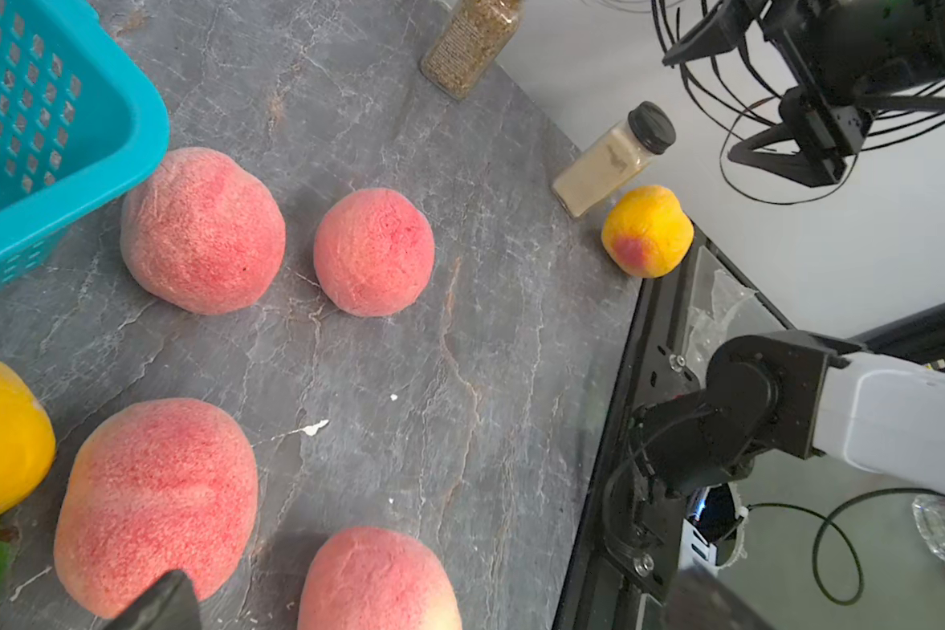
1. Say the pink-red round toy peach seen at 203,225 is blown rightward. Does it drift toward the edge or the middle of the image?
The middle.
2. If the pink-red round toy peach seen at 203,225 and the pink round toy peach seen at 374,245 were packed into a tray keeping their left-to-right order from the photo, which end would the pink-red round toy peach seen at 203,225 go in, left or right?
Left.
